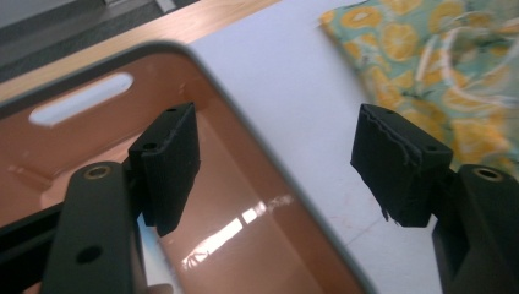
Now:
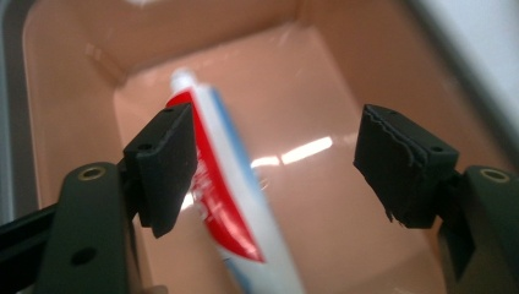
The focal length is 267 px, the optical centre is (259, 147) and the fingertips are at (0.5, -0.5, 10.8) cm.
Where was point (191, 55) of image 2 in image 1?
[106, 152]
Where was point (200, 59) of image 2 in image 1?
[114, 152]
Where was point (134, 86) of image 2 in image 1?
[58, 185]
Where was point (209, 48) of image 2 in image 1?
[121, 142]
